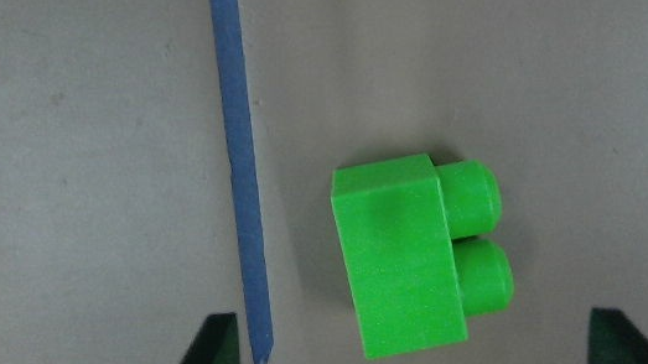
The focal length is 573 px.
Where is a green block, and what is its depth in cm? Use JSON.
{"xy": [409, 266], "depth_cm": 19.7}
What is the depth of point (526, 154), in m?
0.222
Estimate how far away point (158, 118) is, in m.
0.218
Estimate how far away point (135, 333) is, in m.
0.238
